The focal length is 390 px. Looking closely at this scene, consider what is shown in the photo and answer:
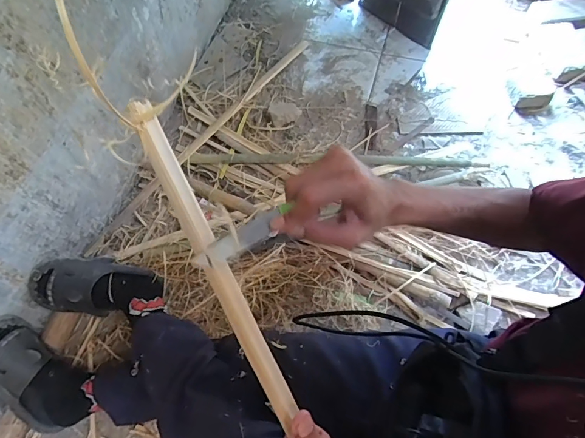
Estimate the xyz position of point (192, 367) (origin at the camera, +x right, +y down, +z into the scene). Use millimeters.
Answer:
(-168, 248, 645)

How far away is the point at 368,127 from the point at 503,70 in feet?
1.77

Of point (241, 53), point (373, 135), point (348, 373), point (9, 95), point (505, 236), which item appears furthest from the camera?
point (241, 53)

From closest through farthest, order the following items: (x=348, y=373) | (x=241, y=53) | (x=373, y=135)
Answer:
(x=348, y=373) → (x=373, y=135) → (x=241, y=53)

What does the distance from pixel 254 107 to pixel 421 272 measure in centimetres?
72.3

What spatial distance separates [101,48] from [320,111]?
66.7 cm

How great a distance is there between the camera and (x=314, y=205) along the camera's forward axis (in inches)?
12.88

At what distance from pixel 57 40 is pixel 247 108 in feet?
1.92

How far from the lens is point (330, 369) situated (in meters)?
0.63

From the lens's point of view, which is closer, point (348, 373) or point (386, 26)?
point (348, 373)

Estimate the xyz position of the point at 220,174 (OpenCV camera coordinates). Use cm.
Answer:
(-21.4, -13.3, 114.7)

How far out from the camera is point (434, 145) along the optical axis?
1225 millimetres

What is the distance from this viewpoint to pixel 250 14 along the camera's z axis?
4.988 ft

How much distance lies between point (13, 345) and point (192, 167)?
620 millimetres

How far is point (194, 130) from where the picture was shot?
1256 mm

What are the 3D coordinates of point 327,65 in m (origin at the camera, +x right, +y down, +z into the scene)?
(0.124, -0.546, 1.381)

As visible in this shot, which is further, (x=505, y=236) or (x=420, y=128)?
(x=420, y=128)

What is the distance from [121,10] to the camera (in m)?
0.93

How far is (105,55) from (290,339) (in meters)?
0.78

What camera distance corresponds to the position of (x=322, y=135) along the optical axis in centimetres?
124.6

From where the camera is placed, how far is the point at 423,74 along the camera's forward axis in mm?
1352

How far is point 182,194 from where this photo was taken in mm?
315

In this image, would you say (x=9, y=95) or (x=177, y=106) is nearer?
(x=9, y=95)
